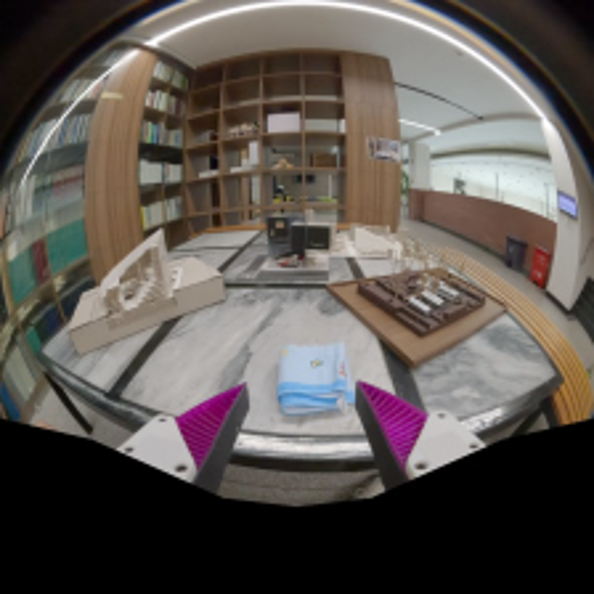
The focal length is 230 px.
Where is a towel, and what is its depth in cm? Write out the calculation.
Position in the image: (316, 377)
Endpoints: (278, 380), (347, 376)
Size in the image = sqrt((347 - 278)**2 + (380 - 376)**2) = 69 px
Real size ~ 12.3 cm
Distance = focal length * real size / size in the image = 230 * 12.3 / 69 = 41.0 cm
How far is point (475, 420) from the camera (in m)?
0.271
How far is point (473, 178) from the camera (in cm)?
451.4
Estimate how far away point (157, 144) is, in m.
1.897
